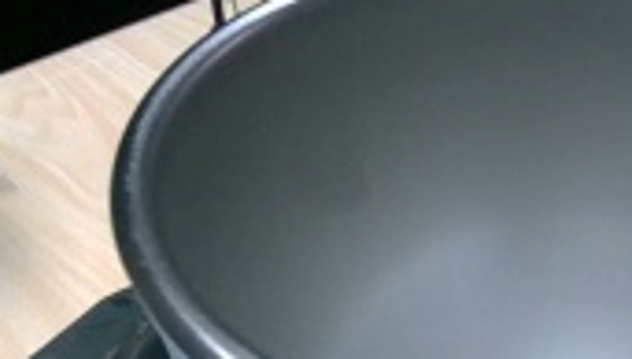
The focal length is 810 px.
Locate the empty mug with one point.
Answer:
(604, 272)

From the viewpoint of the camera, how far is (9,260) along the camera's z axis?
0.394 meters

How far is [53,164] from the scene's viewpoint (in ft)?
1.503

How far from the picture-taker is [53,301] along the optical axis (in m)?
0.364

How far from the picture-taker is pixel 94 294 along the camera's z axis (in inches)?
14.24

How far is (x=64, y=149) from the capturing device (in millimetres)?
468

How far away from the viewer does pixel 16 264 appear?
391mm
